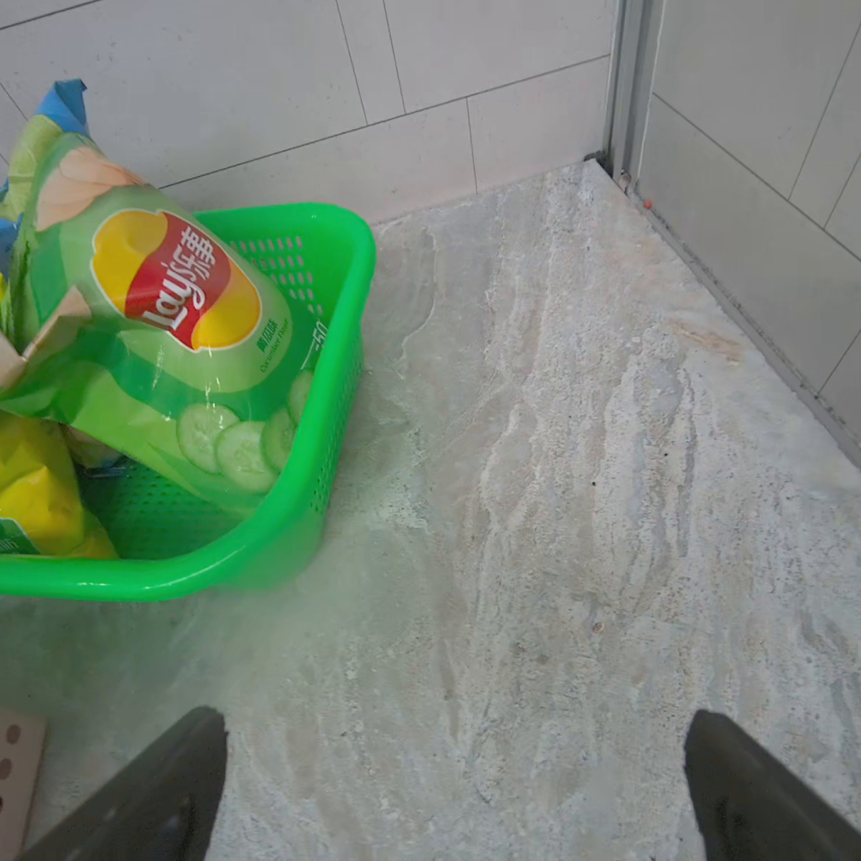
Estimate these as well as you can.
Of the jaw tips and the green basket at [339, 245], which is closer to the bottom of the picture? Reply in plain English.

The jaw tips are nearer the bottom of the picture than the green basket at [339, 245].

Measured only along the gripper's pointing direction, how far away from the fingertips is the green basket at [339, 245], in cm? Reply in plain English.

The gripper's remaining advance to be level with the green basket at [339, 245] is 30.0 cm.

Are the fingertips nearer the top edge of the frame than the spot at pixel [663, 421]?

No.

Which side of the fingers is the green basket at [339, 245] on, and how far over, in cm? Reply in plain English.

With respect to the gripper tips, the lateral displacement of the green basket at [339, 245] is 8.6 cm to the left.

